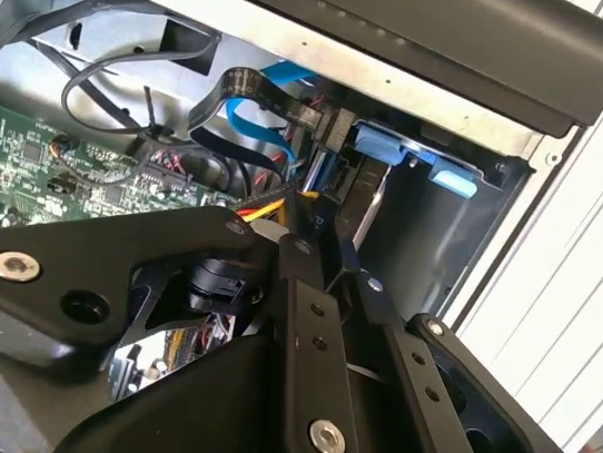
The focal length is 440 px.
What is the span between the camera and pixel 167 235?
3.63 inches

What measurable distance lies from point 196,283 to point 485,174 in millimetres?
118

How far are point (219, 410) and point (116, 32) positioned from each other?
0.607 feet

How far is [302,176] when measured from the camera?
18.6 cm

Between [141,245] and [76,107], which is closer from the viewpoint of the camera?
[141,245]

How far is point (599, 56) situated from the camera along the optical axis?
138 mm

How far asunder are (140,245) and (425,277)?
0.502ft

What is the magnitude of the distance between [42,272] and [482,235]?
0.153 m

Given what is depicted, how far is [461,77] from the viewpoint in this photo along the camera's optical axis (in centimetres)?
13.9

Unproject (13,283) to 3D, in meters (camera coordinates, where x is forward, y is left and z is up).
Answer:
(0.064, 0.043, -0.008)

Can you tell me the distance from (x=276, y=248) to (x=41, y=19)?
15.0cm

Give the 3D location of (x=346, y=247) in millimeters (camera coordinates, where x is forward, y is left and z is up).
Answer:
(131, -13, -6)

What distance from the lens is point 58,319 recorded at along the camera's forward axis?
0.205 ft

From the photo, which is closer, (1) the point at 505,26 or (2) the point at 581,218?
(1) the point at 505,26

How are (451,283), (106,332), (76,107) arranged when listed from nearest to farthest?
(106,332) → (451,283) → (76,107)

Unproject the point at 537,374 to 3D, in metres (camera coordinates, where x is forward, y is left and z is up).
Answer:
(0.390, -0.213, -0.133)

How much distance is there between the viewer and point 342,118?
0.142m

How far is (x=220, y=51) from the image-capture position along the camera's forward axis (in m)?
0.199

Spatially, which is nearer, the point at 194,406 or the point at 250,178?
the point at 194,406

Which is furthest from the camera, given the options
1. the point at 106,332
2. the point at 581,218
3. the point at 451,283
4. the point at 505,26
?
the point at 581,218

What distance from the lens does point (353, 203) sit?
0.171 metres

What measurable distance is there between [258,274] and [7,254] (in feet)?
0.173

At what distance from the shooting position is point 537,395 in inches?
15.70
